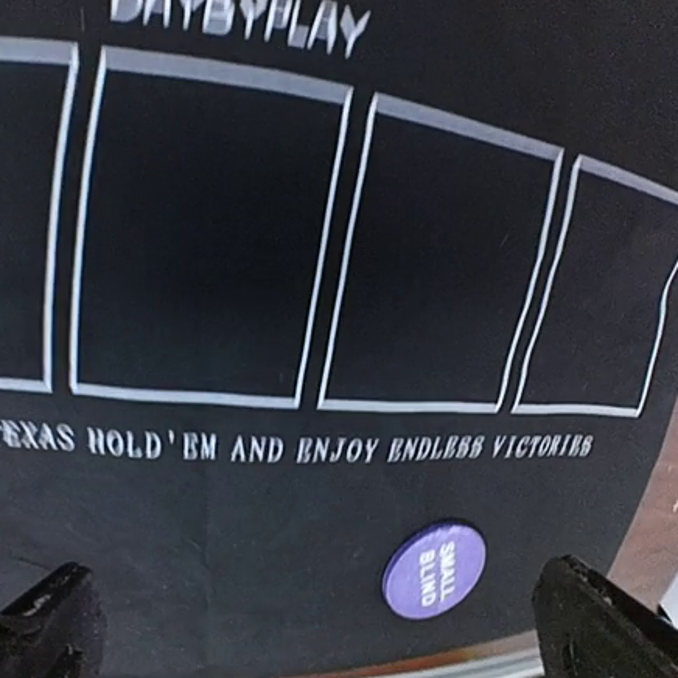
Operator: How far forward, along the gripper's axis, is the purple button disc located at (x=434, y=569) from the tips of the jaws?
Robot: 7.9 centimetres.
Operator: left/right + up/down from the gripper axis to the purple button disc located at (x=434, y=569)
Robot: Right 5.0 centimetres, then down 9.0 centimetres.
